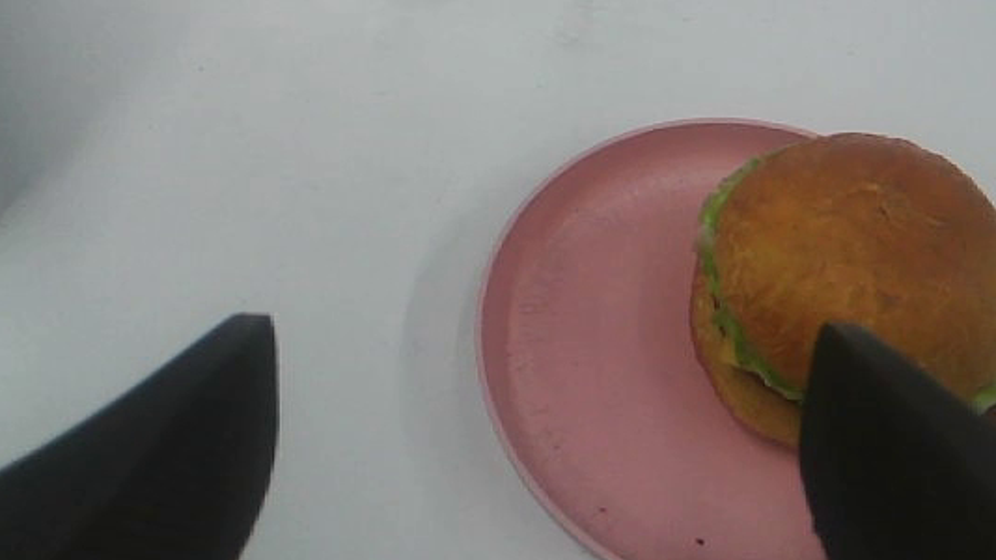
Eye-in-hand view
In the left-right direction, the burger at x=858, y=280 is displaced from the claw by 9 cm to the right.
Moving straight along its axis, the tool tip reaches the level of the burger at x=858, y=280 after 14 cm.
